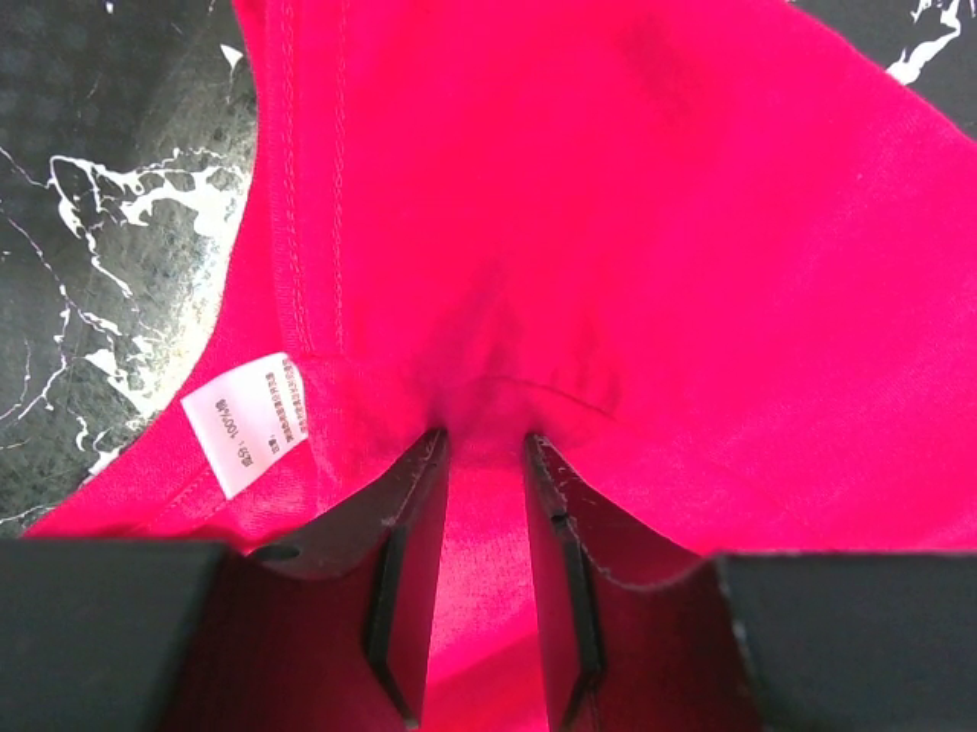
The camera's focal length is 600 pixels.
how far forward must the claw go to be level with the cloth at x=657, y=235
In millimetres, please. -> 26mm
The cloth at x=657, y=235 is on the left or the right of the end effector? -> right
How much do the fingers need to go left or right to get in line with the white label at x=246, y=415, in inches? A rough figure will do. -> 2in to the left
